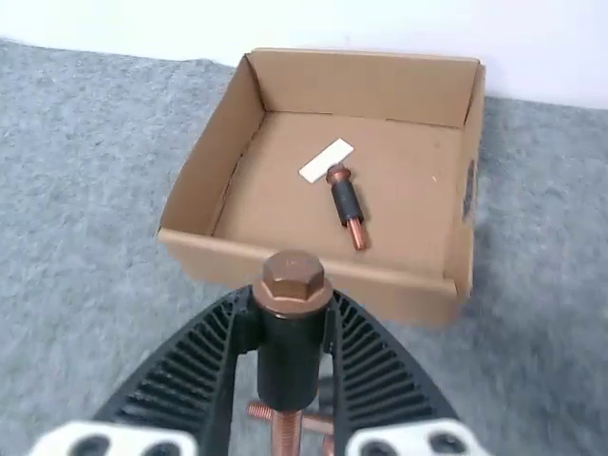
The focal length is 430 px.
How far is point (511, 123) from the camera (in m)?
0.368
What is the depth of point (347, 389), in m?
0.091
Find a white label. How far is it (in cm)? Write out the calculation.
Location: (325, 160)
Edges: (304, 178), (347, 143)
Size in pixels = sqrt((347 - 304)^2 + (178 - 143)^2) = 55 px
Physical size ≈ 5.0 cm
Depth = focal length * physical size / size in pixels = 430 * 5.0 / 55 = 39.1 cm
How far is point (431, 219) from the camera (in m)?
0.326
